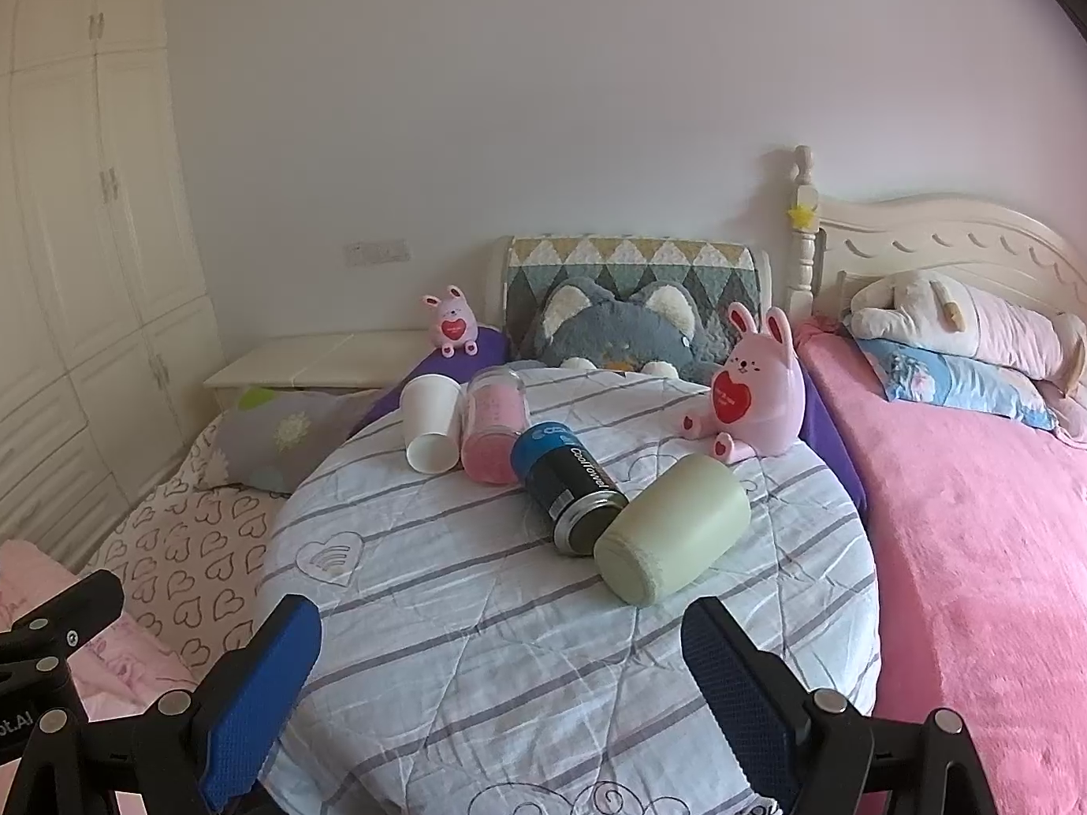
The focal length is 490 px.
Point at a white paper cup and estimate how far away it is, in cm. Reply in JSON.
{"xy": [429, 422], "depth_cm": 46.8}
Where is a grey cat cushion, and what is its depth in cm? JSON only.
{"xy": [619, 329], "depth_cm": 103.9}
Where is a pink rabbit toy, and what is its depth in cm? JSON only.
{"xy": [753, 392], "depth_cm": 42.7}
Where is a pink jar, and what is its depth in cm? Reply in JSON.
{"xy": [491, 426], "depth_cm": 43.7}
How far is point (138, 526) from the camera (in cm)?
117.2
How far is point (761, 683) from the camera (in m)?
0.077
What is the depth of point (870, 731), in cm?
5.7
